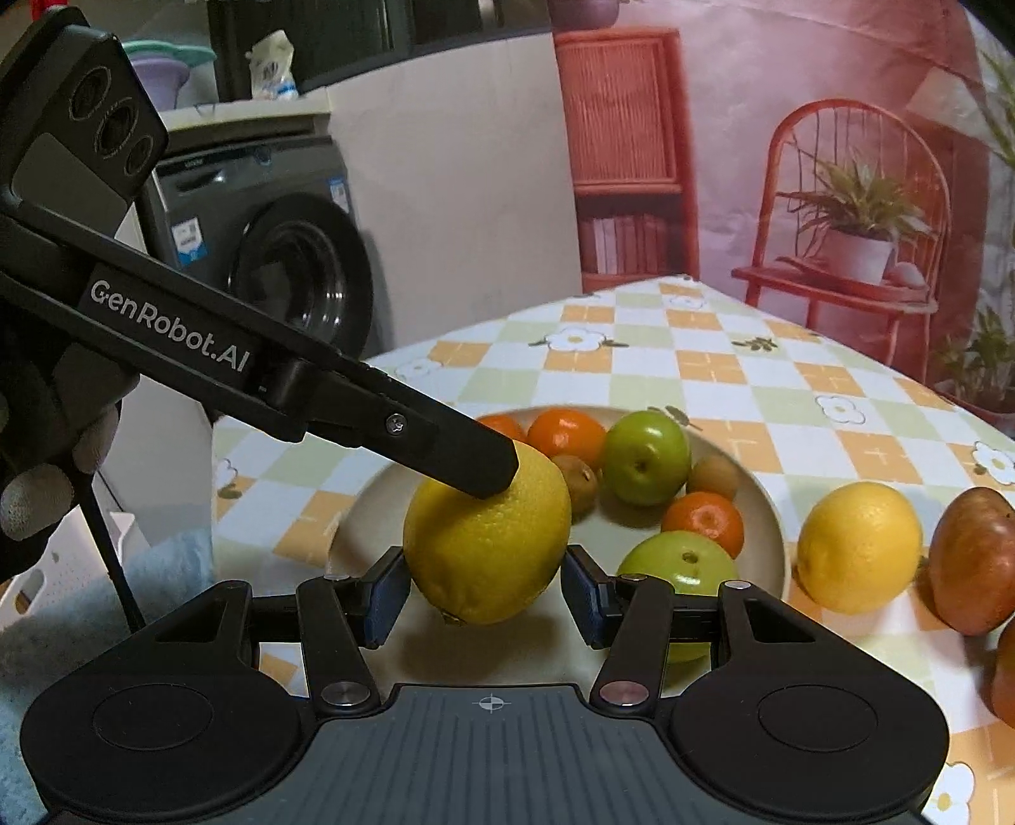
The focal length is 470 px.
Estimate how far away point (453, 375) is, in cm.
38.6
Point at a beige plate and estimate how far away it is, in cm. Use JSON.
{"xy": [537, 648], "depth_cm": 17.2}
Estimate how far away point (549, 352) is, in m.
0.401
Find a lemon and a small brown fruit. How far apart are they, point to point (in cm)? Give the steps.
Lemon: pixel (481, 560), depth ≈ 11.8 cm
Small brown fruit: pixel (583, 485), depth ≈ 21.6 cm
Offset in the image plane ≈ 4.7 cm
Depth offset = 21.6 - 11.8 = 9.8 cm
Straight-line distance = sqrt(offset in the image plane^2 + depth offset^2) = sqrt(4.7^2 + 9.8^2) = 10.9 cm
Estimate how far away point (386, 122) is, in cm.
99.5
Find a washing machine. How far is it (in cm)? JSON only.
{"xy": [255, 219], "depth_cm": 82.7}
